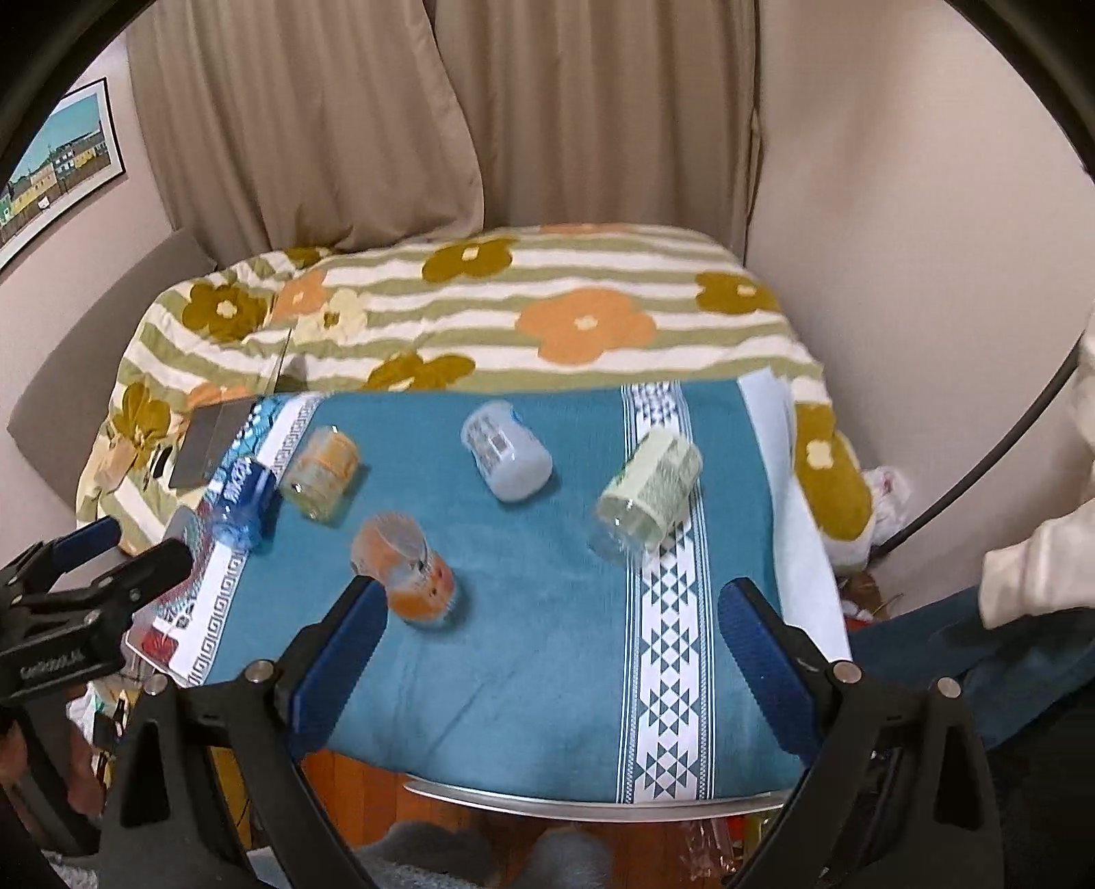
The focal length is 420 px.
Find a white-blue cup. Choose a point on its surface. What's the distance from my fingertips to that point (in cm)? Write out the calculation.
Where the fingertips would meet: pixel (551, 581), depth: about 12.9 cm
White-blue cup: pixel (507, 452), depth: about 35.2 cm
Ahead = object depth - fingertip depth = 35.2 - 12.9 = 22.3 cm
Right of the fingertips: about -3.5 cm
Down from the fingertips: about -4.8 cm
Straight-line distance = sqrt(ahead^2 + right^2 + down^2) = sqrt(22.3^2 + (-3.5)^2 + (-4.8)^2) = 23.1 cm
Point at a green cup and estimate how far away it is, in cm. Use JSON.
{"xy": [647, 496], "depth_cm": 31.4}
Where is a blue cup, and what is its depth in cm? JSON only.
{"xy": [240, 510], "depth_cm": 34.4}
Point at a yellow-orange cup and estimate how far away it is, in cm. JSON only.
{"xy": [322, 472], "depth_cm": 36.7}
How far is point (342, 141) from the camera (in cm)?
96.4
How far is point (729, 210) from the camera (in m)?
1.180
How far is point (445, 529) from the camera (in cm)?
38.0
